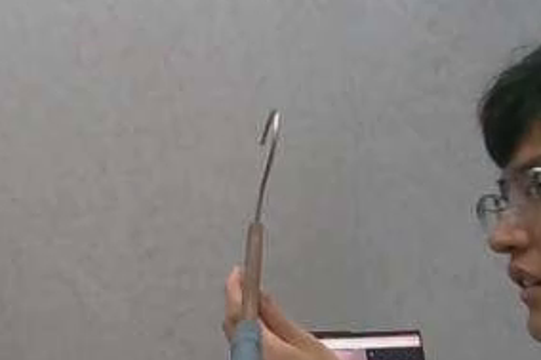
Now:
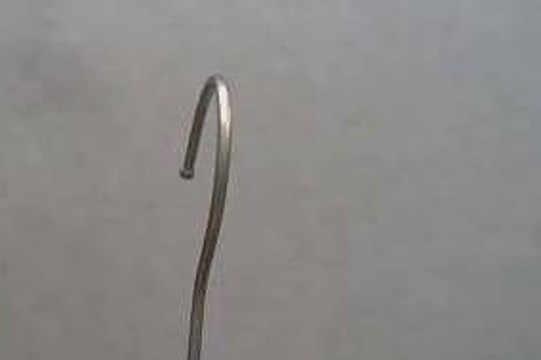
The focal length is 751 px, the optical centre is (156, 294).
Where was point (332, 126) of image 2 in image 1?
[115, 58]
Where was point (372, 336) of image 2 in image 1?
[168, 227]
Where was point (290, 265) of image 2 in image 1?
[96, 178]
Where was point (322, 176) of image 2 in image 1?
[112, 100]
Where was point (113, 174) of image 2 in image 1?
out of view
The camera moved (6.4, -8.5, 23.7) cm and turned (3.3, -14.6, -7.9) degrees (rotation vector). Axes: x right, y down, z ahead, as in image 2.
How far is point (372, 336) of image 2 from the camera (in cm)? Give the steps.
Match in image 1: (168, 227)
Lens distortion: small
Without the rotation = (168, 227) rotated by (-3.3, 14.6, 7.9) degrees = (370, 285)
Disparity in y = 285 - 336 = -51 px
Pixels from centre = 285 - 294 = -9 px
Depth = (focal length · move down - pixels from centre · move ahead) / disparity = (751 · (-8.5) - (-9) · 23.7) / (-51) = (-6383.5 - (-213.3)) / (-51) = -6170.2 / (-51) = 121.0 cm
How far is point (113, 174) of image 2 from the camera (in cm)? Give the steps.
Match in image 1: out of view, so can't triangulate
Depth by eye ≈ 129.7 cm
